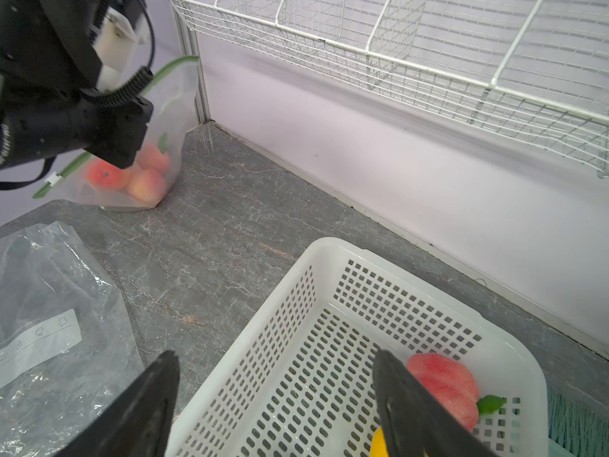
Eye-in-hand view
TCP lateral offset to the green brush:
Right: 0.349 meters.
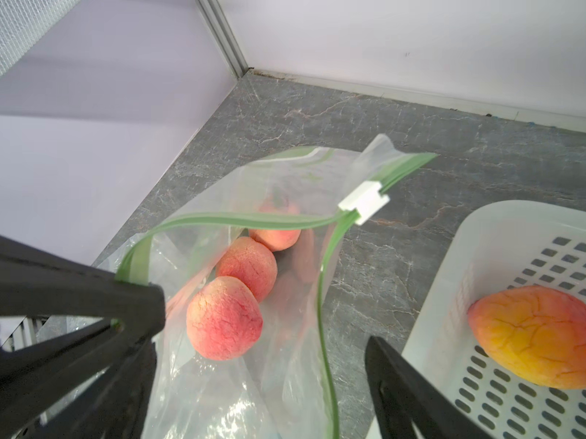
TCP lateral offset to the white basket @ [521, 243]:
Right: 0.197 meters.
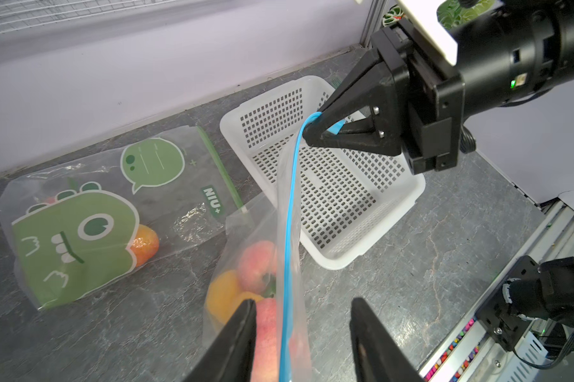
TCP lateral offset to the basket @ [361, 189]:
Right: 0.145 meters.
